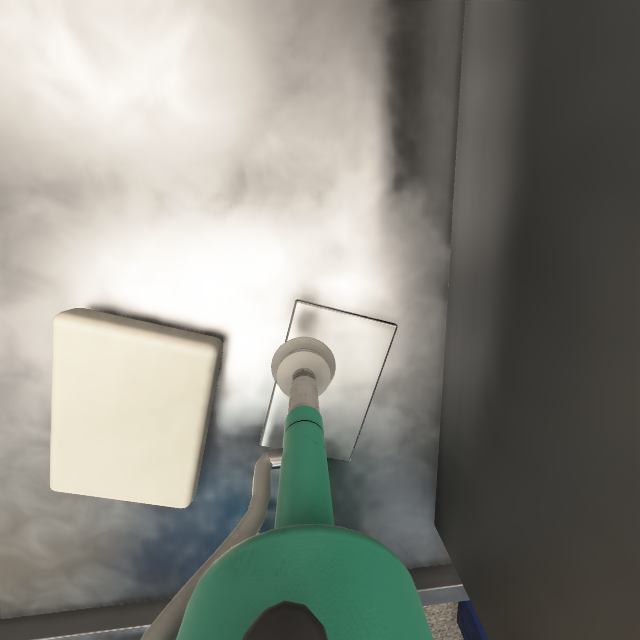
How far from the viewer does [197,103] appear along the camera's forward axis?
204mm

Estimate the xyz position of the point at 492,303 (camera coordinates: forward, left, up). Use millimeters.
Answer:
(194, -124, 12)

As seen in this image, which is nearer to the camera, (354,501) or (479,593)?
(479,593)

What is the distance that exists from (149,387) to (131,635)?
13.06 inches

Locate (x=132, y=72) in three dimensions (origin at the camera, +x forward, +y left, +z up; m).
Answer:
(0.196, 0.137, 0.180)

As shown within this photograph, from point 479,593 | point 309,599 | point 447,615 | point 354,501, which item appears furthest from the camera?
point 447,615

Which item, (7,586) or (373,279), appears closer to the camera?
(373,279)

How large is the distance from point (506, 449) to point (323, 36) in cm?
32.8

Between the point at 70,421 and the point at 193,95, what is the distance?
0.285 metres

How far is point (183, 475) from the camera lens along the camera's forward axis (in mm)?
255

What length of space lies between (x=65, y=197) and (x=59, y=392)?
0.159m

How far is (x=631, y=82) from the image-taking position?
4.13 inches

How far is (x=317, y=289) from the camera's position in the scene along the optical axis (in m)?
0.247

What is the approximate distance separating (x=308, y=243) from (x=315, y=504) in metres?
0.198

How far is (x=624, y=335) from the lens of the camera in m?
0.114

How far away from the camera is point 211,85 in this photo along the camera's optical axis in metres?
0.201

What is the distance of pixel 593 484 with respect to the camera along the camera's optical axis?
133 millimetres

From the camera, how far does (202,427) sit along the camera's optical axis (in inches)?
9.72

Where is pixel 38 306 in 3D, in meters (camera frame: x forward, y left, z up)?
(0.235, 0.246, 0.012)

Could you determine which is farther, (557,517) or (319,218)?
(319,218)

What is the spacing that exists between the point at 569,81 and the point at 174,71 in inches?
9.68

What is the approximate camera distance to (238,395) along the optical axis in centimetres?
27.0

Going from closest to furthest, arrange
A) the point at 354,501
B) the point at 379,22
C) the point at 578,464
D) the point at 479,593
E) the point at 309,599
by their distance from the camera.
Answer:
the point at 309,599
the point at 578,464
the point at 379,22
the point at 479,593
the point at 354,501
